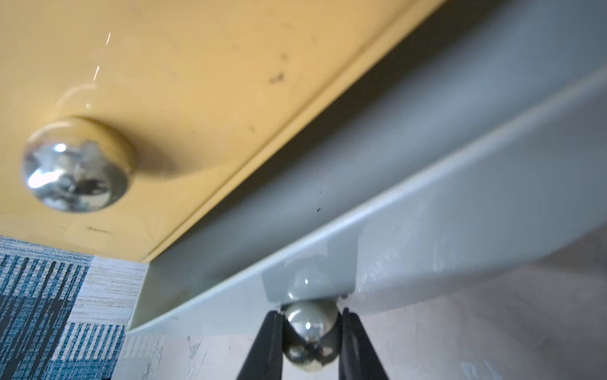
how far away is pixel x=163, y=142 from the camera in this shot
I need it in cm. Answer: Roughly 6.3 centimetres from the viewpoint.
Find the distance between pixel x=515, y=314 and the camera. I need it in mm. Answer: It's about 102 millimetres away.
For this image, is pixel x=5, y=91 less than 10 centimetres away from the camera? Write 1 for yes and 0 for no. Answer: 1
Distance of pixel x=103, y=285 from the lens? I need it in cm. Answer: That's 61.2 centimetres.
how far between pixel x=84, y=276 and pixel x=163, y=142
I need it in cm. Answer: About 71.4 centimetres.
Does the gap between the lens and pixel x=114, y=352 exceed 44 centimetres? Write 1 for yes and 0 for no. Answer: 1
